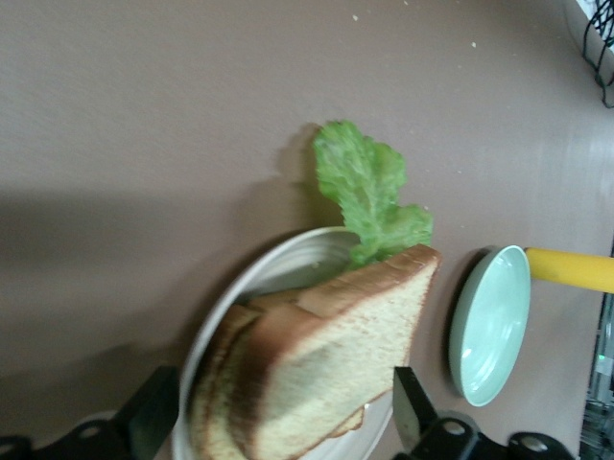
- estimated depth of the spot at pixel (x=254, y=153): 214mm
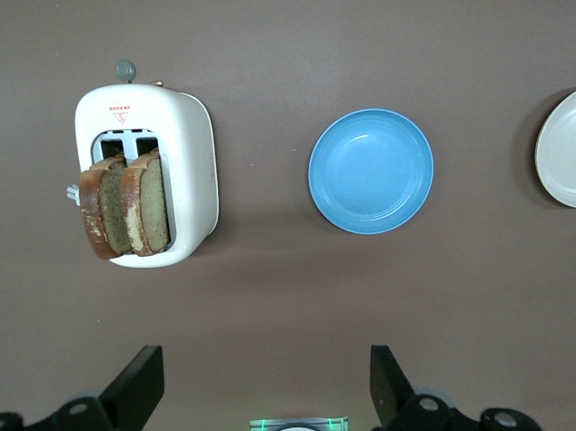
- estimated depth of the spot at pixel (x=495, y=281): 622mm
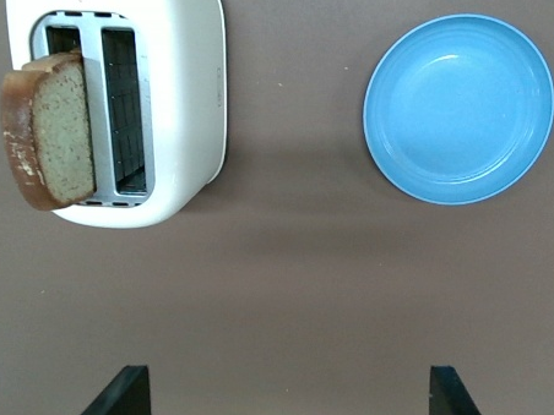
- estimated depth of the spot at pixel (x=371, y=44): 486mm
